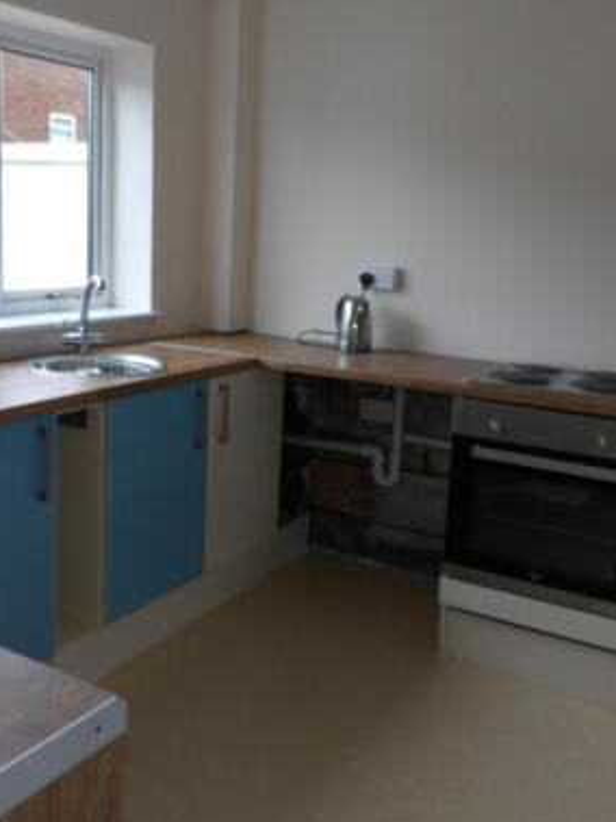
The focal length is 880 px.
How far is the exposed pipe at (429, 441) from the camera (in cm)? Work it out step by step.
Endpoints: (402, 438), (451, 447)
True size ≈ 19.3 cm
Apparent size = √((451 − 402)² + (447 − 438)²) = 50 px
Depth = focal length × true size / apparent size = 880 × 19.3 / 50 = 339.7 cm
